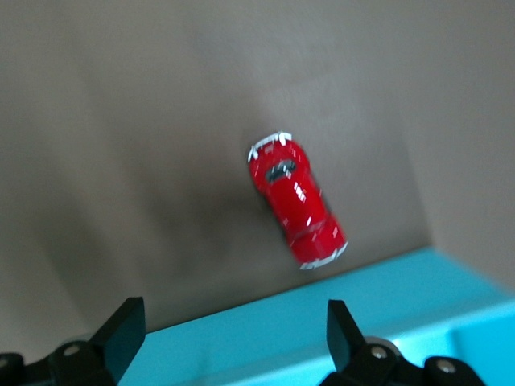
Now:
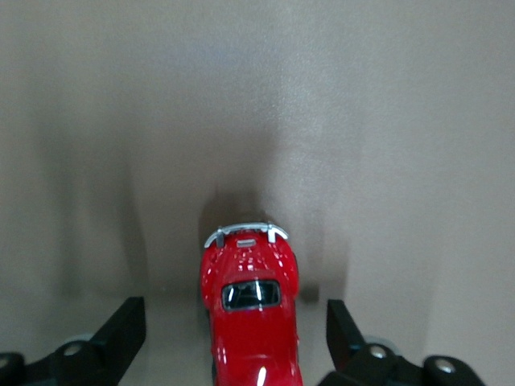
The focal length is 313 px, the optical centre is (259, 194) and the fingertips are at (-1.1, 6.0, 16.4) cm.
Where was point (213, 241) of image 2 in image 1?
[251, 155]
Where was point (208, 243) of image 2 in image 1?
[249, 158]
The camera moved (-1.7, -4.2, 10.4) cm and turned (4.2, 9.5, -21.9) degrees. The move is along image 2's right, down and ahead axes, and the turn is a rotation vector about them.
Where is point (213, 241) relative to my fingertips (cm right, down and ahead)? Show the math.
Match in image 1: (251, 155)
Lens distortion: small
With the camera's turn undone = (251, 155) rotated by (-4.2, -9.5, 21.9) degrees = (211, 167)
Parallax in y = 167 - 241 = -74 px
Pixels from centre = 167 - 194 = -27 px
Depth = (focal length * move down - pixels from centre * move ahead) / parallax = (313 * (-4.2) - (-27) * 10.4) / (-74) = (-1314.6 - (-280.8)) / (-74) = -1033.8 / (-74) = 14.0 cm
Right of the camera = (x - centre x) * depth / focal length = (213 - 259) * 14.0 / 313 = -2.1 cm
Down from the camera = (y - centre y) * depth / focal length = (241 - 194) * 14.0 / 313 = 2.1 cm
From the fingertips = (right, down, depth) - fingertips = (-2.1, 2.1, 14.0) - (-1.1, 6.0, 16.4) = (-1.0, -3.9, -2.4) cm
Between the fingers? no
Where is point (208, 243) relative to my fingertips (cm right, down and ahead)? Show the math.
Match in image 1: (249, 158)
Lens distortion: small
With the camera's turn undone = (249, 158) rotated by (-4.2, -9.5, 21.9) degrees = (208, 169)
Parallax in y = 169 - 243 = -74 px
Pixels from centre = 169 - 194 = -25 px
Depth = (focal length * move down - pixels from centre * move ahead) / parallax = (313 * (-4.2) - (-25) * 10.4) / (-74) = (-1314.6 - (-260)) / (-74) = -1054.6 / (-74) = 14.3 cm
Right of the camera = (x - centre x) * depth / focal length = (208 - 259) * 14.3 / 313 = -2.3 cm
Down from the camera = (y - centre y) * depth / focal length = (243 - 194) * 14.3 / 313 = 2.2 cm
From the fingertips = (right, down, depth) - fingertips = (-2.3, 2.2, 14.3) - (-1.1, 6.0, 16.4) = (-1.2, -3.8, -2.1) cm
Between the fingers? no
